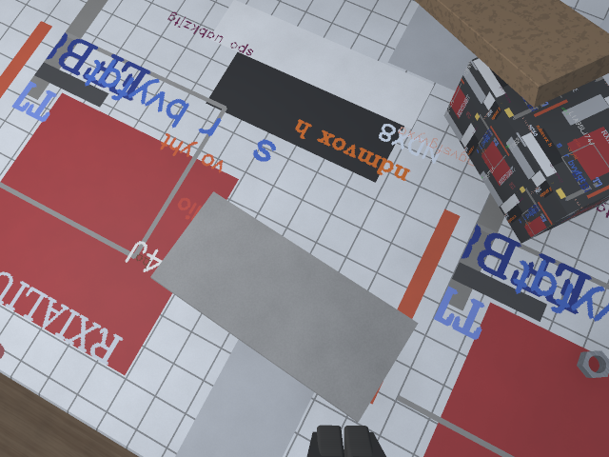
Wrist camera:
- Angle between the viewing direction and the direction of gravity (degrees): 15
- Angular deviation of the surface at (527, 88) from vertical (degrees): 0
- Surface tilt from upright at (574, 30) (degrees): 68
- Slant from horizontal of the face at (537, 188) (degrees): 90
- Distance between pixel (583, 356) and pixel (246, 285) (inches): 8.9
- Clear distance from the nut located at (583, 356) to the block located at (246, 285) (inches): 4.7
